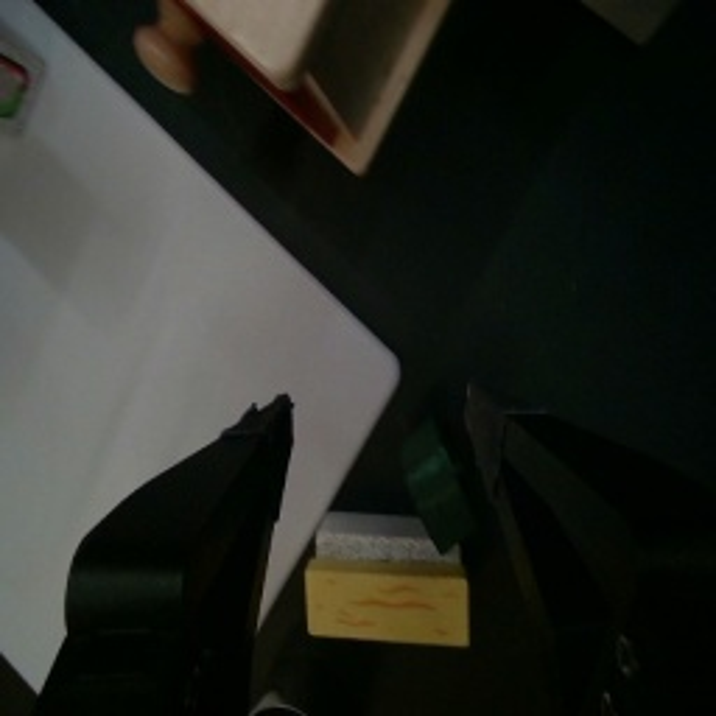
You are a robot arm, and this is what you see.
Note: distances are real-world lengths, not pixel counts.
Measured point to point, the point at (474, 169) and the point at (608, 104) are 53 mm apart.
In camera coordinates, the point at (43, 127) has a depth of 227 mm.
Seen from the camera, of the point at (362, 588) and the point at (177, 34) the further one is the point at (362, 588).
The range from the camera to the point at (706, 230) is 168 mm.
